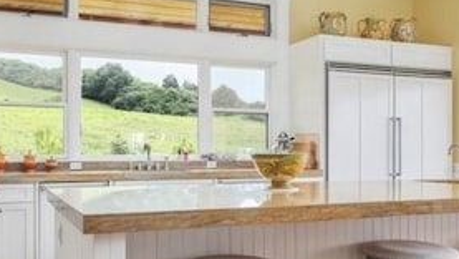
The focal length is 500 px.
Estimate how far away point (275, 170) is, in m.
2.785
